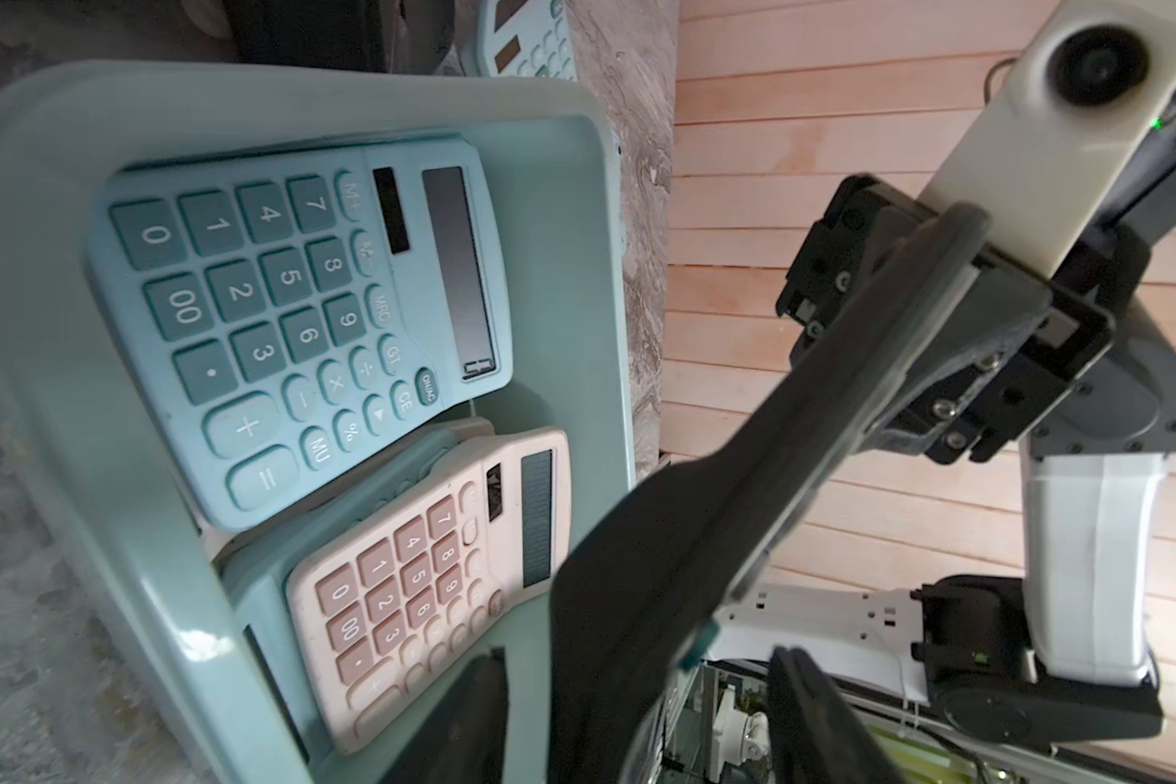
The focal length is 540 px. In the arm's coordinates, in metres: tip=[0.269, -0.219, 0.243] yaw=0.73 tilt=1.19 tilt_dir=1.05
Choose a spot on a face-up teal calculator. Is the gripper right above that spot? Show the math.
Face-up teal calculator: at (302, 280)
Spot straight below the gripper: (20, 480)
Offset right in the picture ≈ 0.058 m
Offset up in the picture ≈ 0.062 m
Picture right, in the arm's axes = (cos(yaw), sin(yaw)) = (cos(0.73), sin(0.73)) = (0.745, 0.667)
Picture up, in the arm's axes = (-sin(yaw), cos(yaw)) = (-0.667, 0.745)
Move = offset right × picture right + offset up × picture up = 0.058 × (0.745, 0.667) + 0.062 × (-0.667, 0.745) = (0.002, 0.085) m
New position = tip + move = (0.269, -0.219) + (0.002, 0.085) = (0.271, -0.134) m
Length of the move = √(0.002² + 0.085²) = 0.085 m
Lined up (within 0.02 m)? 0.085 ≥ 0.02, so no
